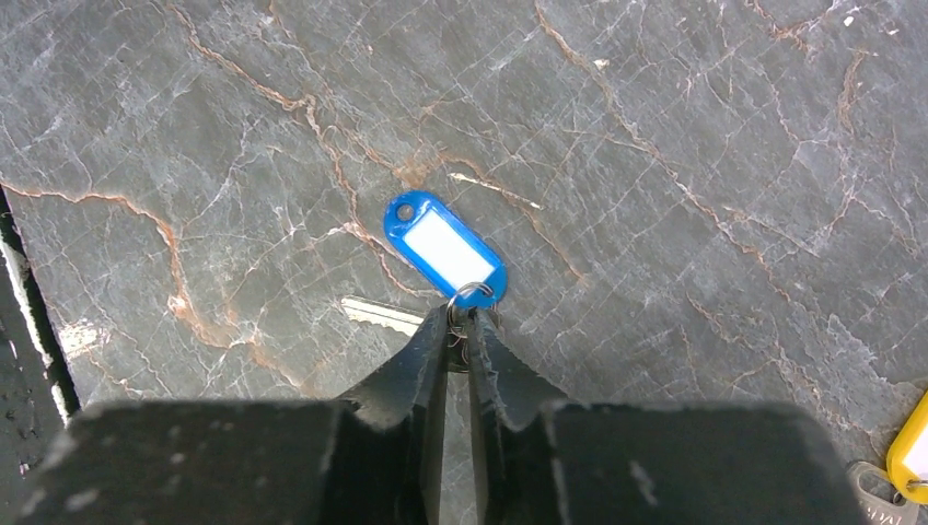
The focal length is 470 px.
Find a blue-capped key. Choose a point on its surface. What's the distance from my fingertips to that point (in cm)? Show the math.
Where the fingertips would meet: at (456, 317), depth ~ 15.0 cm
Blue-capped key: at (430, 235), depth ~ 15.8 cm
Ahead = object depth - fingertip depth = 15.8 - 15.0 = 0.8 cm
Right of the fingertips ~ -0.9 cm
Down from the fingertips ~ -2.6 cm
Straight-line distance = sqrt(ahead**2 + right**2 + down**2) = sqrt(0.8**2 + (-0.9)**2 + (-2.6)**2) = 2.9 cm
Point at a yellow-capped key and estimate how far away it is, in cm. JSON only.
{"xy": [906, 458], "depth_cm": 15.0}
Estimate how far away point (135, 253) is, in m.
0.163
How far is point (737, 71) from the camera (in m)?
0.166
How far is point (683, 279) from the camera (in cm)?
16.0
